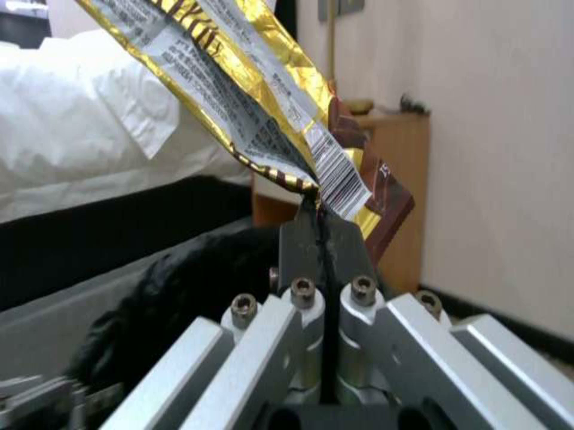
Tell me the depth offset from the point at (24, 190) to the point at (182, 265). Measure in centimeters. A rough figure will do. -29 cm.
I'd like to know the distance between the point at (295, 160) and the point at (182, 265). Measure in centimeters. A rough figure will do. 15 cm.
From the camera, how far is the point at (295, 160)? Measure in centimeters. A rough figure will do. 15 cm.
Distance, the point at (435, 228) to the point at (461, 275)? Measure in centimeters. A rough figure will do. 12 cm.
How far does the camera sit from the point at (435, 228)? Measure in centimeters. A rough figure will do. 84 cm.
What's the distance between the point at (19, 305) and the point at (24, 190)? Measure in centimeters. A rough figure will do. 18 cm.
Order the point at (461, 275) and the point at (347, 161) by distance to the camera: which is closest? The point at (347, 161).
